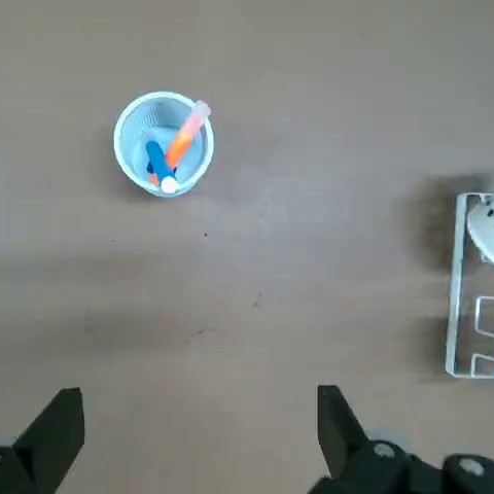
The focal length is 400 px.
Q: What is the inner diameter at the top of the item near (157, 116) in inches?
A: 3.2
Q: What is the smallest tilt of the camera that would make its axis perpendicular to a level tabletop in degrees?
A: 8
